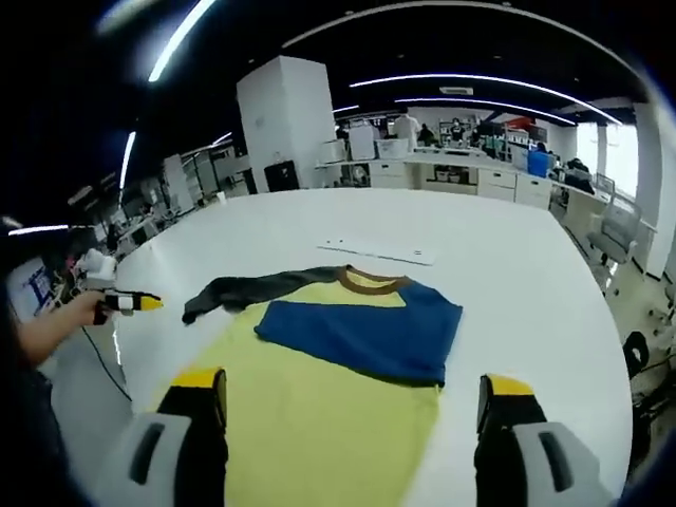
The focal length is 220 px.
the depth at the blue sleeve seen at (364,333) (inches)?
about 11.8 inches
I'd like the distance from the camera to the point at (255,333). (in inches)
about 12.9 inches
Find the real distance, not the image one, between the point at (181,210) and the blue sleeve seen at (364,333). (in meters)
about 6.063 meters
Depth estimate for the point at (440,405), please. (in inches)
about 7.9 inches
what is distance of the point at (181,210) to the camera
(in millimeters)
about 4328 millimeters
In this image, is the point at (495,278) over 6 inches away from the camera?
yep
